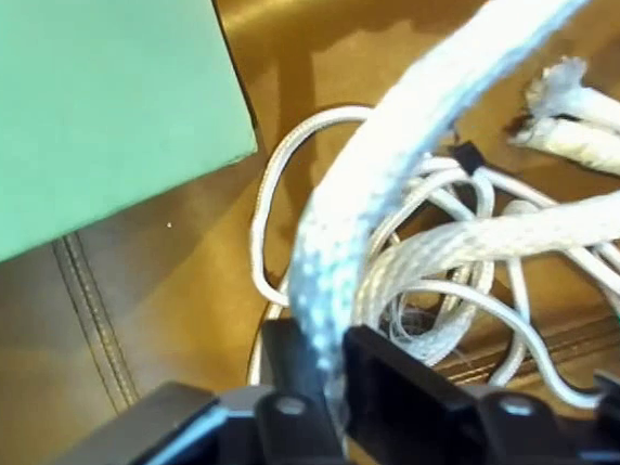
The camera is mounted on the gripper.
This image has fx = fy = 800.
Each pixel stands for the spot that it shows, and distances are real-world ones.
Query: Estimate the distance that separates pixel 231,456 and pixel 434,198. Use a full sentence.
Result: The Euclidean distance from pixel 231,456 to pixel 434,198 measures 253 mm.
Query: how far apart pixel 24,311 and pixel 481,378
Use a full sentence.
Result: In the real scene, pixel 24,311 and pixel 481,378 are separated by 207 mm, point to point.
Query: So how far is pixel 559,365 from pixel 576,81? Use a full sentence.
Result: As the crow flies, pixel 559,365 to pixel 576,81 is 122 mm.
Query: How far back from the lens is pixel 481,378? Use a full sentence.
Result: From the viewpoint of this photo, pixel 481,378 is 373 mm away.
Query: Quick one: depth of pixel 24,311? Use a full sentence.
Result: The distance between the lens and pixel 24,311 is 318 mm.
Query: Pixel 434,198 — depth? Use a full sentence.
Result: The camera's distance to pixel 434,198 comes out to 361 mm.
